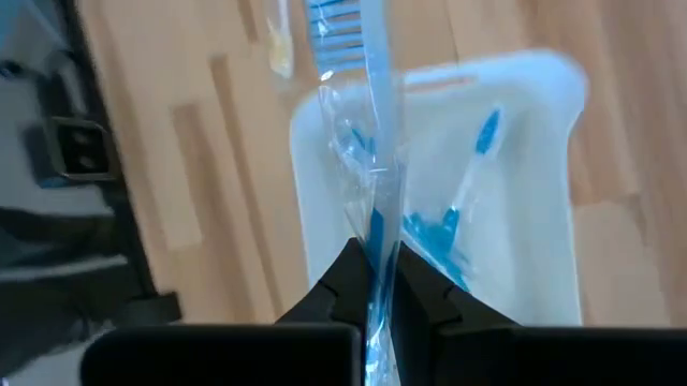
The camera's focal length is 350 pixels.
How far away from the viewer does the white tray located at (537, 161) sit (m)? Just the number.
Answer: 0.231
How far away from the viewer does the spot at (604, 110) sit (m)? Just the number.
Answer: 0.222
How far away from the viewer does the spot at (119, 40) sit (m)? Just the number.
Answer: 0.279
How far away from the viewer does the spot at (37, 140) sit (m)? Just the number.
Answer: 0.237
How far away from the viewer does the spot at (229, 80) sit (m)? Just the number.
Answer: 0.266
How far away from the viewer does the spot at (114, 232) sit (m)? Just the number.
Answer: 0.293
